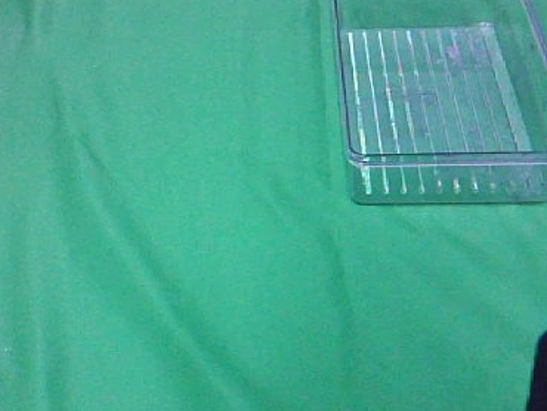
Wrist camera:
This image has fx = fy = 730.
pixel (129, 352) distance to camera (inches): 15.4
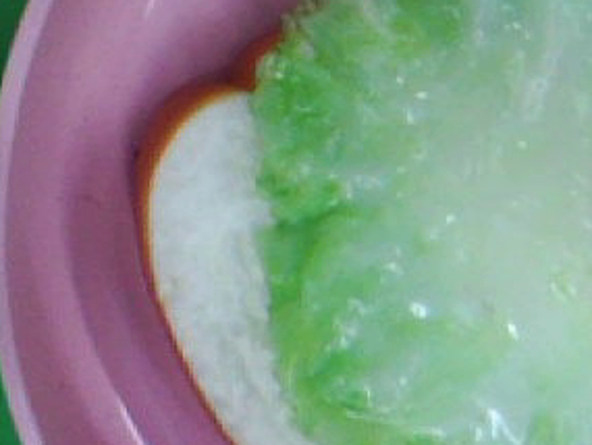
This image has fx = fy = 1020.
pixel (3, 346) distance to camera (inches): 6.8
